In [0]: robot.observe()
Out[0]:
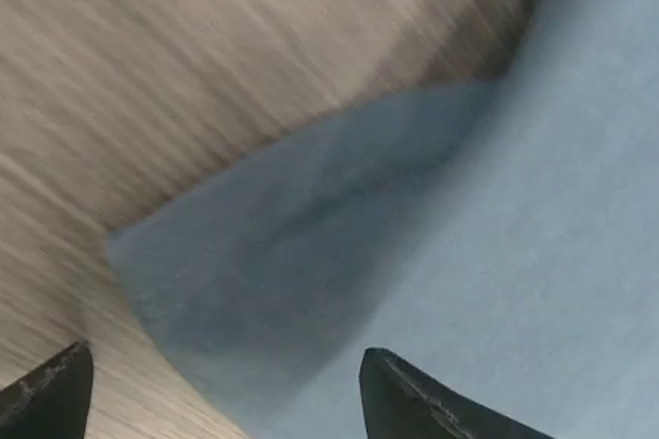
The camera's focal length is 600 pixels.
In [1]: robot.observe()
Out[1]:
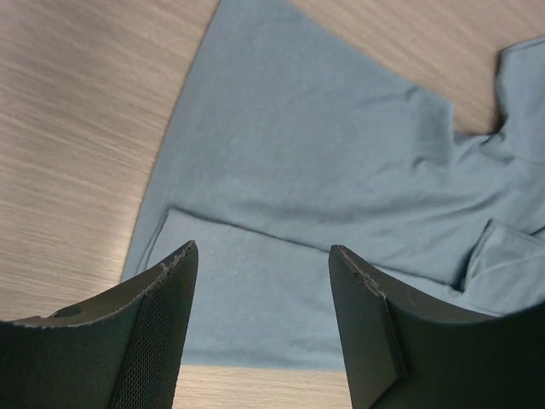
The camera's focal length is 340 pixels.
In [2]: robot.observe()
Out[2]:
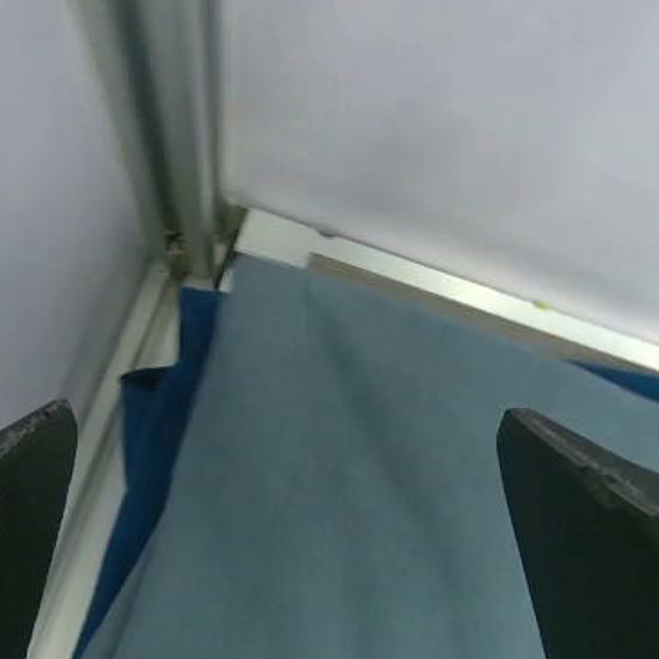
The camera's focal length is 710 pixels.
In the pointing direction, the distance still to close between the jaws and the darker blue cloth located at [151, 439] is 0.04m.
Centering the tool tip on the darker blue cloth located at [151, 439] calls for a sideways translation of 0.05m left.
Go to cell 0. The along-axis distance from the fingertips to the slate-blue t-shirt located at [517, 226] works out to 0.04m.
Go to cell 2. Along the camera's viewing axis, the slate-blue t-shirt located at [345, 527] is 0.23m out.
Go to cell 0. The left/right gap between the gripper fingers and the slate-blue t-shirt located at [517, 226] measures 0.08m right.
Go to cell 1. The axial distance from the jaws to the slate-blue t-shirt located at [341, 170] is 0.16m.
